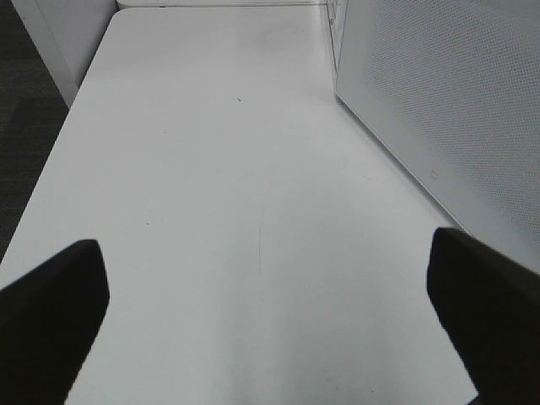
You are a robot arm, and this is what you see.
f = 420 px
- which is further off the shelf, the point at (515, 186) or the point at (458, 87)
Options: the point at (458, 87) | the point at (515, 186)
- the point at (458, 87)
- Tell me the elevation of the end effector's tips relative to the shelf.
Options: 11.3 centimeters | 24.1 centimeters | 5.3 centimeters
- 24.1 centimeters
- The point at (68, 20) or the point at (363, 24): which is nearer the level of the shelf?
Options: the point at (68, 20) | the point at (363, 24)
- the point at (68, 20)
